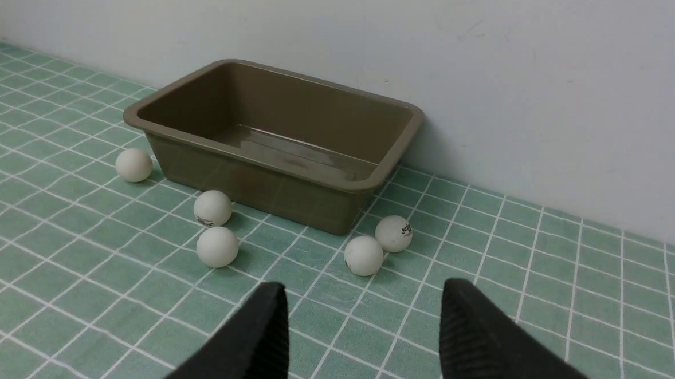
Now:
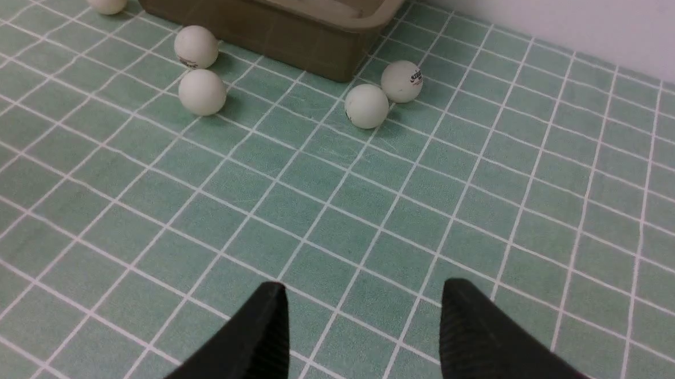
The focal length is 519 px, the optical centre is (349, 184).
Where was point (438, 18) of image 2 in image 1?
[421, 179]
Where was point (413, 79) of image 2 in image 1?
[404, 231]
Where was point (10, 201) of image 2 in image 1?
[35, 349]
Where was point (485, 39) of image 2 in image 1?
[463, 197]
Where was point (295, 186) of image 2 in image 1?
[301, 331]
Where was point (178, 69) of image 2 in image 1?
[195, 227]
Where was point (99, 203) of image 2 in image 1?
[119, 350]
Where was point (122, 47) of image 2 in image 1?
[146, 209]
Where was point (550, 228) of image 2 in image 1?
hidden
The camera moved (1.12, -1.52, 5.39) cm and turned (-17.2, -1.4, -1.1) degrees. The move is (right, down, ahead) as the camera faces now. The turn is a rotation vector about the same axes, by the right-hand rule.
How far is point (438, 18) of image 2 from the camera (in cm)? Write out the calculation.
In image 1: (421, 179)
Lens distortion: small
With the camera's turn undone = (421, 179) rotated by (17.2, 1.4, 1.1) degrees = (440, 19)
Shift in x = 440 - 438 = 2 px, too small to triangulate
Depth ≈ 60.5 cm
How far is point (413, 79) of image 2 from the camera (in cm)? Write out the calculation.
In image 1: (404, 231)
Lens distortion: small
With the camera's turn undone = (404, 231) rotated by (17.2, 1.4, 1.1) degrees = (419, 75)
Shift in x = 419 - 413 = 6 px, too small to triangulate
Depth ≈ 47.9 cm
